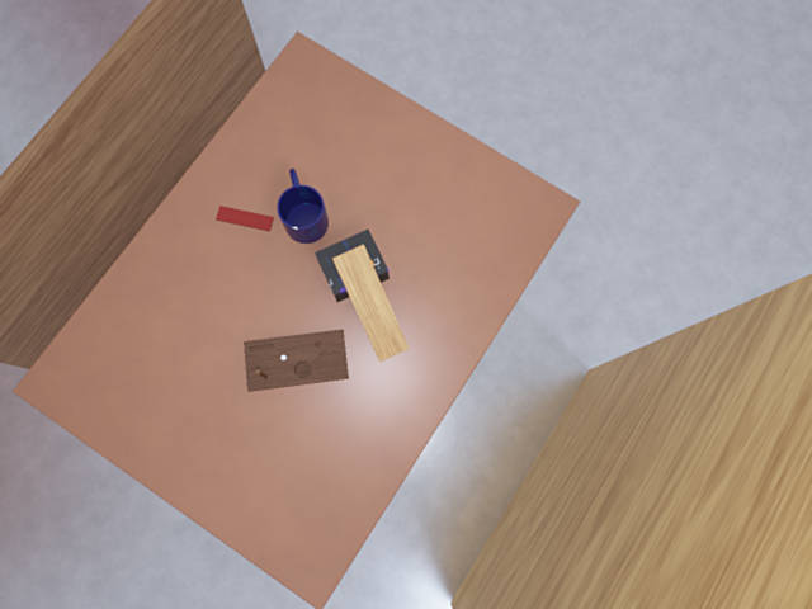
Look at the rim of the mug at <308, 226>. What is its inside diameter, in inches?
2.6
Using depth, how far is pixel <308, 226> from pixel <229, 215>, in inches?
6.3
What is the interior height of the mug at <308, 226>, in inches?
2.6
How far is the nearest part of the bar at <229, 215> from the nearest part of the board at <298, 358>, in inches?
6.9
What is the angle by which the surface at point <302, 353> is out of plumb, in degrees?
90
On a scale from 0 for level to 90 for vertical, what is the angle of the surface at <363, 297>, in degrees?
24
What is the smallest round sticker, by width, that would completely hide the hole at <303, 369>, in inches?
1.0
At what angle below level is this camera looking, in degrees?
77
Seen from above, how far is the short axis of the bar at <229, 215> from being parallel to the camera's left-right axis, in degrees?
82
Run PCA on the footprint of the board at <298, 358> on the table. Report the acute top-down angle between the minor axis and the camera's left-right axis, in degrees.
78
